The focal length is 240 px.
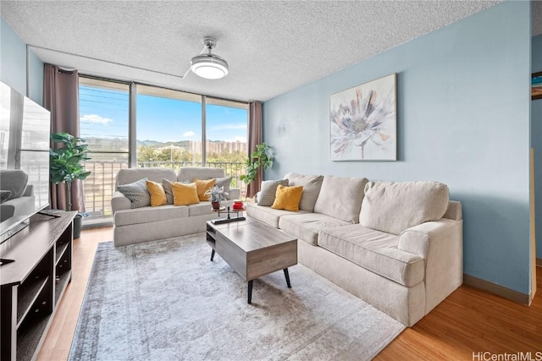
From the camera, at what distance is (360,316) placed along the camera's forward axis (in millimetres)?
1682

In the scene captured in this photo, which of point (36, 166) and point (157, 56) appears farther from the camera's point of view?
point (157, 56)

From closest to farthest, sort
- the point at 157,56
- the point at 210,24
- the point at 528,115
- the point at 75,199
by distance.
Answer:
1. the point at 528,115
2. the point at 210,24
3. the point at 157,56
4. the point at 75,199

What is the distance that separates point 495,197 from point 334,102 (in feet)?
7.07

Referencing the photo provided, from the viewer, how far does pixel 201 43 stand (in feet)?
8.87

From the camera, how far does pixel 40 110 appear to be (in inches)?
81.4

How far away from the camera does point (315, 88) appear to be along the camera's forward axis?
3.88 m

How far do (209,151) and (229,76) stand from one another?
183 centimetres

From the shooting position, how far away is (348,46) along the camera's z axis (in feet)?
9.05

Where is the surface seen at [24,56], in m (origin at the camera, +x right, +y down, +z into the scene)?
(-2.87, -1.45, 2.78)

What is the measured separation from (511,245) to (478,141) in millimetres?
914

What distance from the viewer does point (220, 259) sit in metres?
2.65

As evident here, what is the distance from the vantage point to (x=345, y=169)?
3416 mm

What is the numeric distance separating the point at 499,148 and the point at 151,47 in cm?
366

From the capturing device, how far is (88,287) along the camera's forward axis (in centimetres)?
206

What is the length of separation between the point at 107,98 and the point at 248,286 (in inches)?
158

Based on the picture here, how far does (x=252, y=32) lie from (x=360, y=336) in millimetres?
2784

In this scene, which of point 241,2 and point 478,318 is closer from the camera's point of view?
point 478,318

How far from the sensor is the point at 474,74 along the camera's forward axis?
215 centimetres

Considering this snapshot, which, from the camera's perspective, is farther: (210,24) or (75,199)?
(75,199)

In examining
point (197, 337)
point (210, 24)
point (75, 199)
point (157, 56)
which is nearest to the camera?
point (197, 337)

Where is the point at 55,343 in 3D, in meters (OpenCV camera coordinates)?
(-1.29, 0.98, 1.43)

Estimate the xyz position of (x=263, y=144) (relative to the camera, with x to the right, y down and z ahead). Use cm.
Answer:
(-15, -75, 503)
